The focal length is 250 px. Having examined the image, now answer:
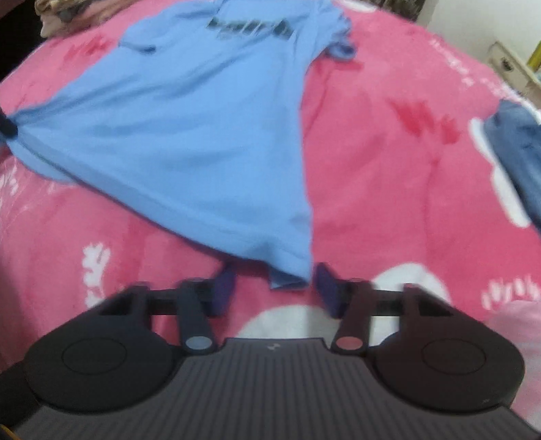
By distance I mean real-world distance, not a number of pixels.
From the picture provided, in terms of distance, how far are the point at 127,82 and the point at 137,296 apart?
0.838ft

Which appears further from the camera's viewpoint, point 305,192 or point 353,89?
point 353,89

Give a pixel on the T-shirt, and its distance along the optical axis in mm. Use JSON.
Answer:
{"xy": [201, 142], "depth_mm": 177}

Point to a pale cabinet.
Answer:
(512, 66)

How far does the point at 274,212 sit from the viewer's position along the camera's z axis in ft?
0.466

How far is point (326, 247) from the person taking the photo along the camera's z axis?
0.501 ft

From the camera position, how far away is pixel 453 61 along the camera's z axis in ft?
1.166

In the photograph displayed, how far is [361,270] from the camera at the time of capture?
14.7 centimetres

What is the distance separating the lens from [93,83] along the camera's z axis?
0.725 ft

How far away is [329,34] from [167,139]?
0.840 ft

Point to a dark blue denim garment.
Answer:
[519, 162]

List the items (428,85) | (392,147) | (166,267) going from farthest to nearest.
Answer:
(428,85), (392,147), (166,267)

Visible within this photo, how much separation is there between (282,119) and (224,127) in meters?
0.046

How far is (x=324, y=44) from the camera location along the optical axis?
0.828ft

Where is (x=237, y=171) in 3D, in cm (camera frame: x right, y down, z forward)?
(-2.2, -3.2, 16.7)

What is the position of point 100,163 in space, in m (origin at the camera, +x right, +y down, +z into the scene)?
(-0.135, -0.045, 0.165)

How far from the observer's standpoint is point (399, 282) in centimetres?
14.3

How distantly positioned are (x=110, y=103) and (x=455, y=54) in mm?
686

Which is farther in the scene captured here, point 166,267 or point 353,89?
point 353,89

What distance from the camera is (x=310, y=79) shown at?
239mm
